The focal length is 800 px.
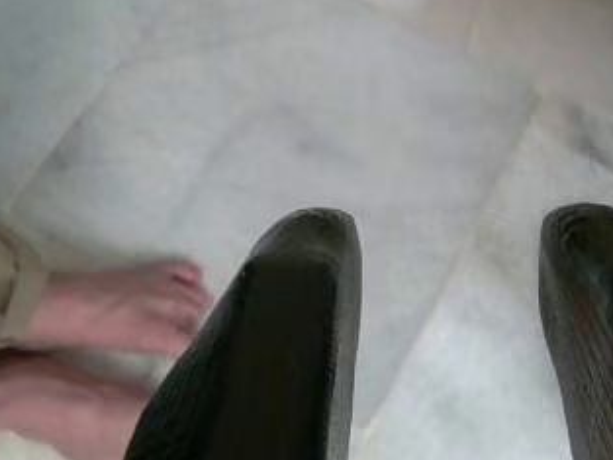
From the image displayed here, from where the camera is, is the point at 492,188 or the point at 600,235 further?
the point at 492,188

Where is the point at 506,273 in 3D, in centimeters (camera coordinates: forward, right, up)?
(64.8, 16.6, -3.5)

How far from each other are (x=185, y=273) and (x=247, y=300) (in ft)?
2.140

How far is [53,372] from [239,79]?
0.984 feet

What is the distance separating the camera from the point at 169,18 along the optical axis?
0.740 meters

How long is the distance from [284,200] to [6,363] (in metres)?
0.269

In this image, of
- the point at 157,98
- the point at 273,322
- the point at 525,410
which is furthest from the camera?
the point at 157,98

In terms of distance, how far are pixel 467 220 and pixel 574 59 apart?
16.3 centimetres

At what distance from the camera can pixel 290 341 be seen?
0.223 feet

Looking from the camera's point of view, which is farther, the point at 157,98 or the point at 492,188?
the point at 157,98

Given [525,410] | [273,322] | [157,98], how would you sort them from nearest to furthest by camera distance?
[273,322]
[525,410]
[157,98]

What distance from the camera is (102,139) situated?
76.0 centimetres

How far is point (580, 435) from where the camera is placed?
0.290ft

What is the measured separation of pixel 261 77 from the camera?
28.00 inches

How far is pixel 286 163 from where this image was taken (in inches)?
27.67

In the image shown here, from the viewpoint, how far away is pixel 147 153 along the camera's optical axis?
2.438 feet

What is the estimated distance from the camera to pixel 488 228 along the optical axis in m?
0.653

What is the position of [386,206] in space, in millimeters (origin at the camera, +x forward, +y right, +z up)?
(677, 69, 21)

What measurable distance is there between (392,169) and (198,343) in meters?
0.613

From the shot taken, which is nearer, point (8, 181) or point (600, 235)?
point (600, 235)

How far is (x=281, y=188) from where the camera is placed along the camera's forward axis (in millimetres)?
704

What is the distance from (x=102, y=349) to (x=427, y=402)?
289mm

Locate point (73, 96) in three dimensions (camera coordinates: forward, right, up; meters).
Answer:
(0.776, -0.221, 0.129)
